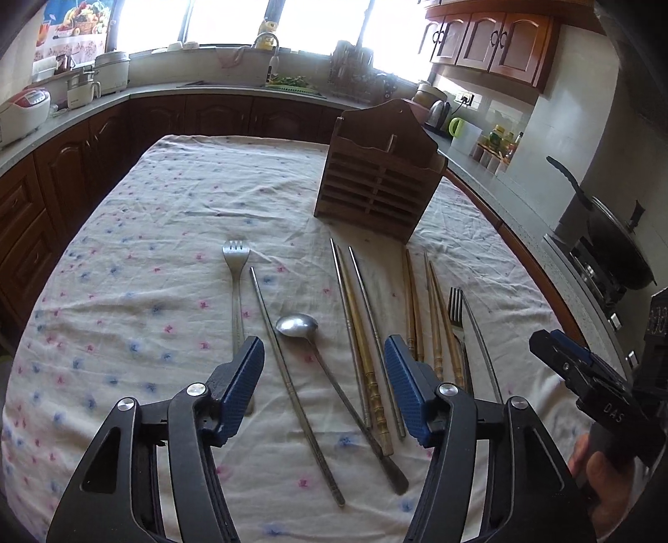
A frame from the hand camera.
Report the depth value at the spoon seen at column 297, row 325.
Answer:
0.212 metres.
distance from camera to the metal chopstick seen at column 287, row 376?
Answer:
0.182 metres.
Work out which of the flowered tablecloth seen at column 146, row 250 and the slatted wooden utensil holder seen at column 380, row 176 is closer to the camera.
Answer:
The flowered tablecloth.
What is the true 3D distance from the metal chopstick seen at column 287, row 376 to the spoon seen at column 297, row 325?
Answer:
0.046 metres.
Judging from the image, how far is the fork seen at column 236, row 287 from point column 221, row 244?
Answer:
0.066 metres.
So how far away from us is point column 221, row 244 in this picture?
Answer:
0.266 metres.
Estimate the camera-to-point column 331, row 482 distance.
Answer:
0.131 metres.
